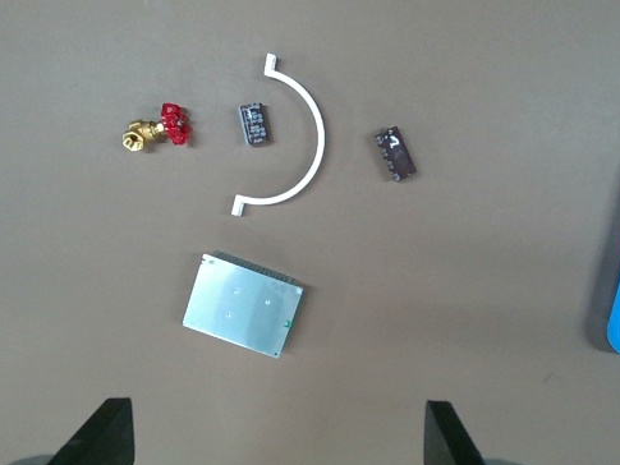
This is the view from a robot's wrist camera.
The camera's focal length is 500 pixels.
distance from the capacitor at pixel (256, 128) to the spot at (26, 397)?

501 millimeters

camera to the capacitor at pixel (256, 128) distance pls

595 millimeters

How far do you reckon the spot at (54, 136) is from the spot at (505, 88)?

567 millimeters

Compute the depth of the spot at (26, 397) in camera coordinates.

690 millimeters

Depth estimate for the spot at (505, 88), please.

598 millimeters

How far away from the viewer does the spot at (108, 343) sit?

672 millimeters

